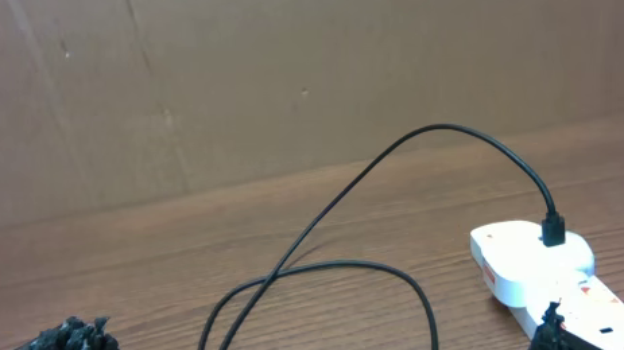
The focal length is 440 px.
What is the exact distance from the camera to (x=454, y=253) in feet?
1.32

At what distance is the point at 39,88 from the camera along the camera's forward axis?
58.6cm

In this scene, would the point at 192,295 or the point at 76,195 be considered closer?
the point at 192,295

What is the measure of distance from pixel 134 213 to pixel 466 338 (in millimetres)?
483

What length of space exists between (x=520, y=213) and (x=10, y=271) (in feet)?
1.96

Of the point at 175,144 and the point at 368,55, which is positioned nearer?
the point at 368,55

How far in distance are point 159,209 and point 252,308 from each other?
0.29 m

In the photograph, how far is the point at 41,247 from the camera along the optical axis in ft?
1.90

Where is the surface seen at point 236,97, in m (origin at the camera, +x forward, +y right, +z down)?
(0.598, -0.102, -0.105)

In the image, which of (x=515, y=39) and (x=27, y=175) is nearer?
(x=515, y=39)

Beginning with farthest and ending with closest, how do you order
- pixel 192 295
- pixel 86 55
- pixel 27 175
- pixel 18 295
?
pixel 27 175 → pixel 86 55 → pixel 18 295 → pixel 192 295

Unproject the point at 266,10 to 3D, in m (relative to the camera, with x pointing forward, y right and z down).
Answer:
(0.555, -0.057, -0.208)

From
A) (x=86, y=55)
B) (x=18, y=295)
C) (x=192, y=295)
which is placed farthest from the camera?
(x=86, y=55)

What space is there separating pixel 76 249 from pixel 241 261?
244 millimetres

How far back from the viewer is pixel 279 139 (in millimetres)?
623

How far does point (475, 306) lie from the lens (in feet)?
1.11

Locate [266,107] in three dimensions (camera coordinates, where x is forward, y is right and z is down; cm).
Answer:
(60.4, -6.2, -9.3)

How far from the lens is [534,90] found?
60.7 centimetres

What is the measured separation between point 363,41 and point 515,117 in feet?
0.81

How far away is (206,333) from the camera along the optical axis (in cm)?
36.8

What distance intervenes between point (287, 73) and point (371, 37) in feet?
0.39

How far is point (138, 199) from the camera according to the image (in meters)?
0.65

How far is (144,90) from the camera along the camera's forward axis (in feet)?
1.94
